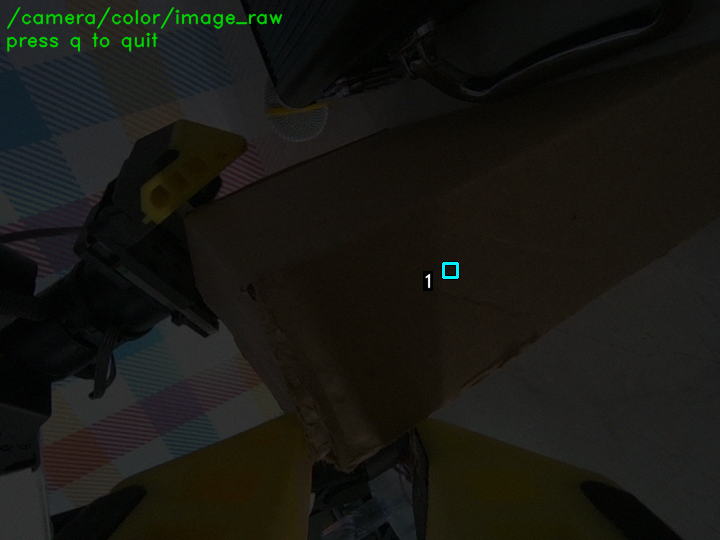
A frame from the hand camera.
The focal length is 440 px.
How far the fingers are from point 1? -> 4.0 cm.
